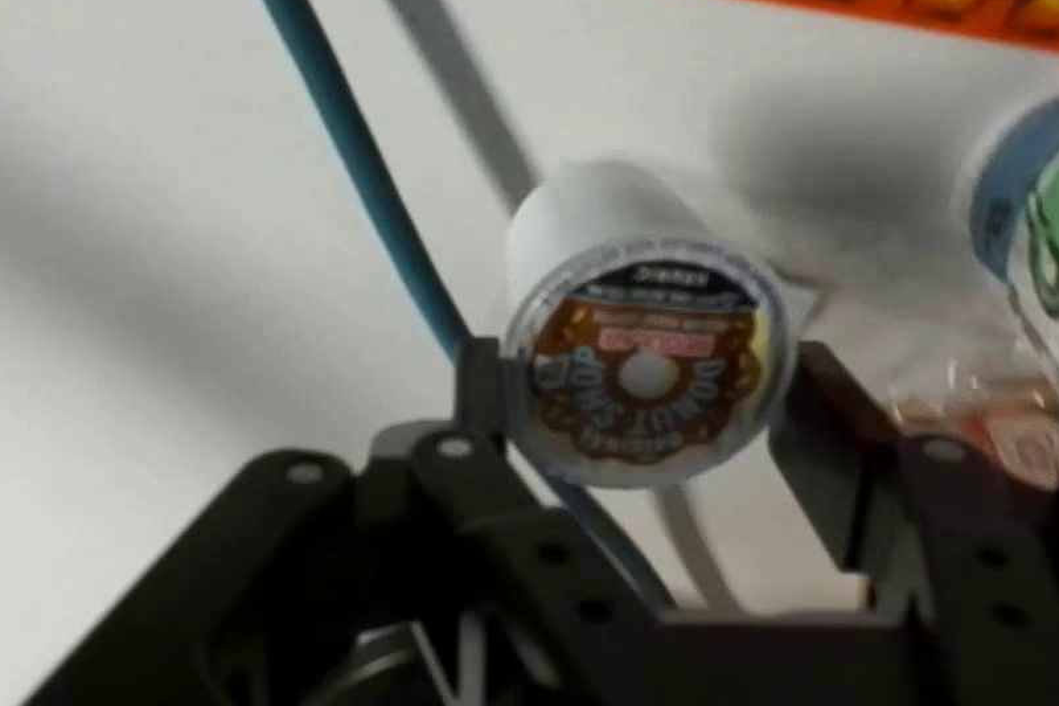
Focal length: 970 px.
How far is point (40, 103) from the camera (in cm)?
22.6
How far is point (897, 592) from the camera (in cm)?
11.1
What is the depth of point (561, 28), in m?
0.223
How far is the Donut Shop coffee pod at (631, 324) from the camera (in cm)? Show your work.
True span ≈ 4.6 cm
Edge pixels: (511, 320), (791, 331)
Span in the image = √((791 - 511)² + (331 - 320)²) = 280 px
Depth = focal length · true span / span in the image = 970 · 4.6 / 280 = 15.9 cm
